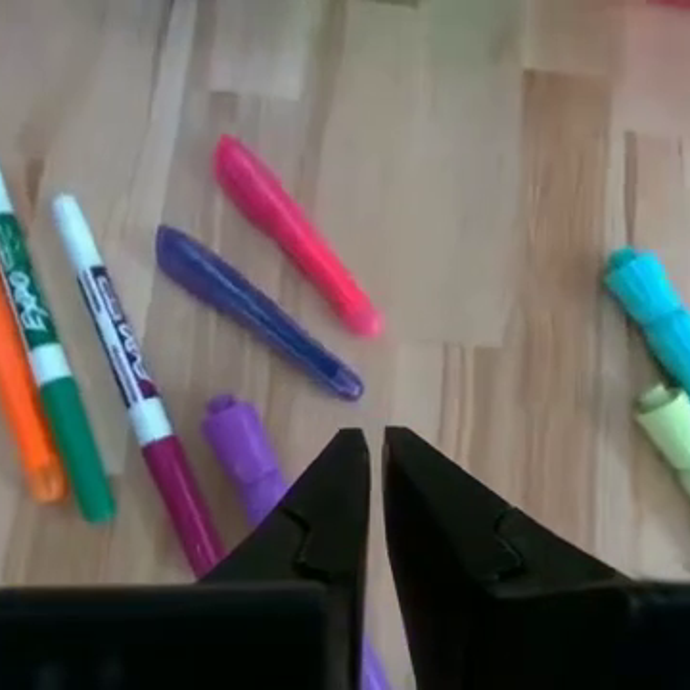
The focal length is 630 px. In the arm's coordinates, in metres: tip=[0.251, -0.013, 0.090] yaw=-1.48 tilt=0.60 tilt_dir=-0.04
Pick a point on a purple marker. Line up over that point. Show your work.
Purple marker: pixel (248, 455)
Going straight down, the gripper lands at: (322, 475)
Offset right in the image ≈ -0.025 m
Offset up in the image ≈ 0.006 m
Image right, in the arm's axes = (cos(yaw), sin(yaw)) = (cos(-1.48), sin(-1.48)) = (0.091, -0.996)
Image up, in the arm's axes = (-sin(yaw), cos(yaw)) = (0.996, 0.091)
Move = offset right × image right + offset up × image up = -0.025 × (0.091, -0.996) + 0.006 × (0.996, 0.091) = (0.004, 0.025) m
Target = tip + move = (0.251, -0.013) + (0.004, 0.025) = (0.255, 0.012) m
Distance to move = √(0.004² + 0.025²) = 0.025 m
Lined up before moving (within 0.02 m)? 0.025 ≥ 0.02, so no
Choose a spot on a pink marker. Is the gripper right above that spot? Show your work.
Pink marker: pixel (294, 232)
Going straight down, the gripper lands at: (322, 475)
Offset right in the image ≈ -0.011 m
Offset up in the image ≈ 0.081 m
Image right, in the arm's axes = (cos(yaw), sin(yaw)) = (cos(-1.48), sin(-1.48)) = (0.091, -0.996)
Image up, in the arm's axes = (-sin(yaw), cos(yaw)) = (0.996, 0.091)
Move = offset right × image right + offset up × image up = -0.011 × (0.091, -0.996) + 0.081 × (0.996, 0.091) = (0.080, 0.018) m
Target = tip + move = (0.251, -0.013) + (0.080, 0.018) = (0.331, 0.005) m
Distance to move = √(0.080² + 0.018²) = 0.082 m
Lined up (within 0.02 m)? 0.082 ≥ 0.02, so no
